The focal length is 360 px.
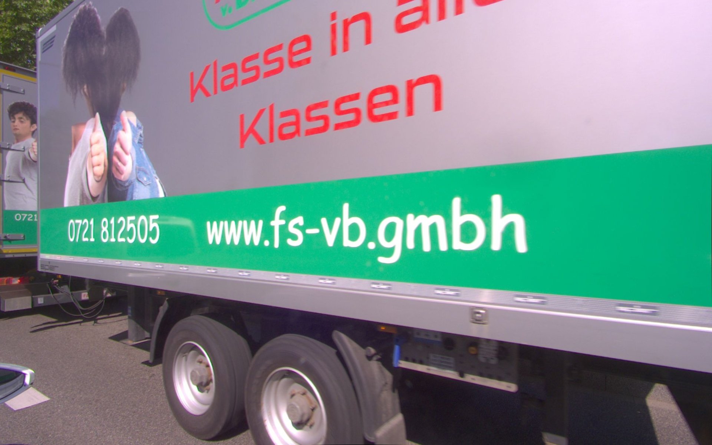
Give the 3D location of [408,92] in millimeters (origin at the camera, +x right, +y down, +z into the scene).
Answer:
(214, -540, 1502)

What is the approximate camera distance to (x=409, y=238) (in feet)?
5.47

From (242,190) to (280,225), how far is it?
0.40 metres

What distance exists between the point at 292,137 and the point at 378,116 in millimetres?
524

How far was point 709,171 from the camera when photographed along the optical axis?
111 centimetres

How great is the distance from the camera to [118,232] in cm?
591

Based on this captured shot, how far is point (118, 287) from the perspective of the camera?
5.83 meters

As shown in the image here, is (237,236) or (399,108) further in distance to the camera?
(237,236)

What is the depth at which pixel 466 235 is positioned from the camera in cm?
142

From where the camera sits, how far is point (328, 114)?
1.71 m

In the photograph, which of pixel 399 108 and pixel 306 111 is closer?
pixel 399 108

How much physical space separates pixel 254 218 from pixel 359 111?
0.97m

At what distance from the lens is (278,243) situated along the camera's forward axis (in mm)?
2059

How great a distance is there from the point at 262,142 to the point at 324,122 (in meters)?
0.45

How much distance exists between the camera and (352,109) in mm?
1592

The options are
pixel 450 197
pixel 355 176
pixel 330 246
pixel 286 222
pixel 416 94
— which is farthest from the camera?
pixel 286 222

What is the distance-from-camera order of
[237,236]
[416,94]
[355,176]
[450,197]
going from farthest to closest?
[237,236], [355,176], [416,94], [450,197]

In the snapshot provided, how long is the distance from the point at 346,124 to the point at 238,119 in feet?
3.08

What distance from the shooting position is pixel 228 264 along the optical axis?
7.54 feet

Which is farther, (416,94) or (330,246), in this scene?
(330,246)

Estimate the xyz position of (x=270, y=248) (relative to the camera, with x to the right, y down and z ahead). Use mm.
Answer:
(-496, 106, 2116)

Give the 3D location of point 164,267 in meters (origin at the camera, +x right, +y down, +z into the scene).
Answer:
(-1.39, 0.27, 2.63)

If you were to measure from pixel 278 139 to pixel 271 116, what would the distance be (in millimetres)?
131
